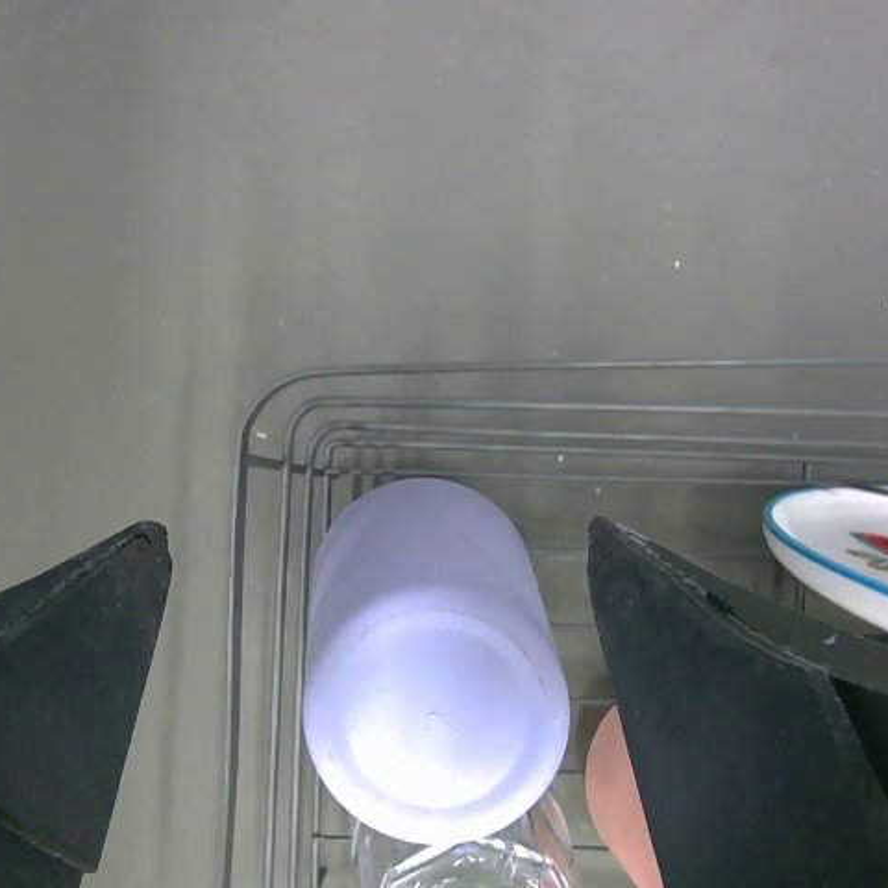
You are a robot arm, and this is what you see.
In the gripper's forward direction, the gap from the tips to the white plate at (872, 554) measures 4.8cm.
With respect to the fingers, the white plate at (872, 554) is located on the right.
